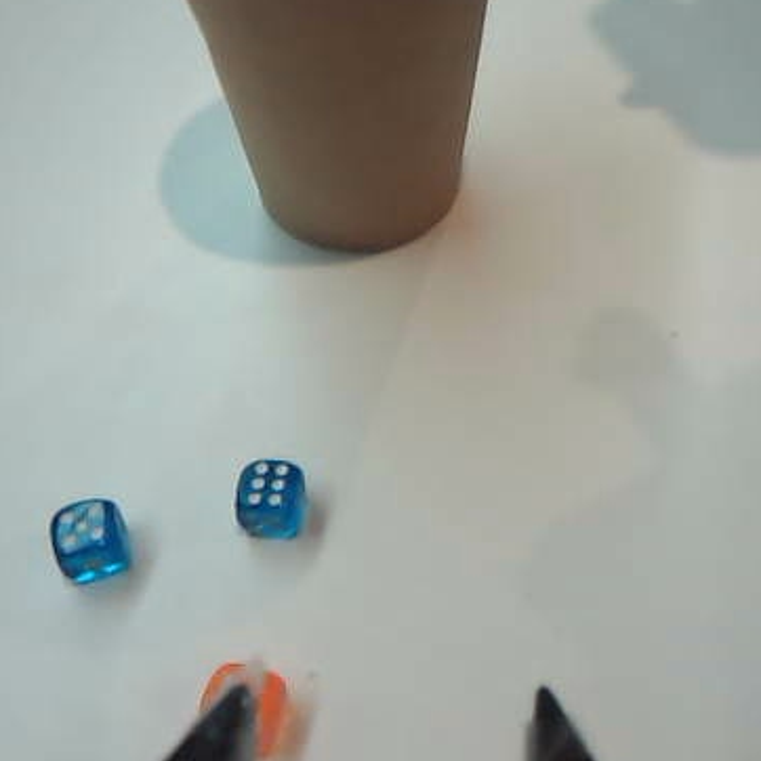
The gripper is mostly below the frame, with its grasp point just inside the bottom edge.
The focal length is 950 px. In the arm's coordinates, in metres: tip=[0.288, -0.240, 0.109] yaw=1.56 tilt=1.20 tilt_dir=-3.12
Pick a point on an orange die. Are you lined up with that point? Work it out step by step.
Orange die: at (272, 711)
Going straight down, the gripper lands: below the picture
Error right in the picture ≈ -0.030 m
Error up in the picture ≈ 0.024 m
Picture right, in the arm's axes = (cos(yaw), sin(yaw)) = (cos(1.56), sin(1.56)) = (0.011, 1.000)
Picture up, in the arm's axes = (-sin(yaw), cos(yaw)) = (-1.000, 0.011)
Move = error right * picture right + error up * picture up = -0.030 * (0.011, 1.000) + 0.024 * (-1.000, 0.011) = (-0.024, -0.030) m
Goal = tip + move = (0.288, -0.240) + (-0.024, -0.030) = (0.264, -0.270) m
Length of the move = sqrt((-0.024)^2 + (-0.030)^2) = 0.038 m
Lined up (within 0.02 m)? 0.038 >= 0.02, so no
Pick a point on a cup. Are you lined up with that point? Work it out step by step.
Cup: at (331, 47)
Going straight down, the gripper lands: below the picture
Error right in the picture ≈ -0.022 m
Error up in the picture ≈ 0.131 m
Picture right, in the arm's axes = (cos(yaw), sin(yaw)) = (cos(1.56), sin(1.56)) = (0.011, 1.000)
Picture up, in the arm's axes = (-sin(yaw), cos(yaw)) = (-1.000, 0.011)
Move = error right * picture right + error up * picture up = -0.022 * (0.011, 1.000) + 0.131 * (-1.000, 0.011) = (-0.131, -0.021) m
Goal = tip + move = (0.288, -0.240) + (-0.131, -0.021) = (0.157, -0.261) m
Length of the move = sqrt((-0.131)^2 + (-0.021)^2) = 0.133 m
Lined up (within 0.02 m)? 0.133 >= 0.02, so no
